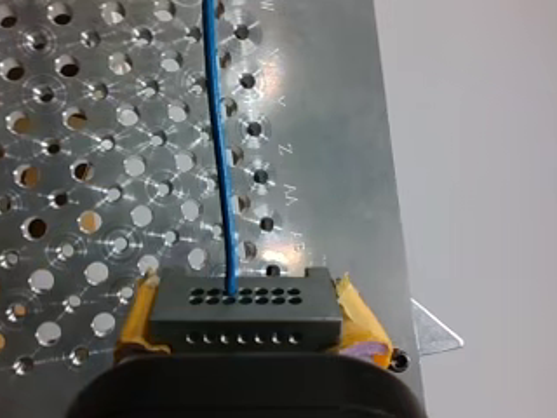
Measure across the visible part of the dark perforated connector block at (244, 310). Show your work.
Real span: about 4.0 cm
Edges: (154, 310), (340, 310)
Span in pixels = 340 - 154 = 186 px
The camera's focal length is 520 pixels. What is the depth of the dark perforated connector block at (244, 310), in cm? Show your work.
Depth = focal length * real span / span in pixels = 520 * 4.0 / 186 = 11.2 cm
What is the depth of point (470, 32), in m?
0.270
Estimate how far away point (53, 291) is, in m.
0.200
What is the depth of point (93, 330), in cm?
20.3
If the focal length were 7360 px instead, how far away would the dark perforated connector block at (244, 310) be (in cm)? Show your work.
Depth = focal length * real span / span in pixels = 7360 * 4.0 / 186 = 158.3 cm
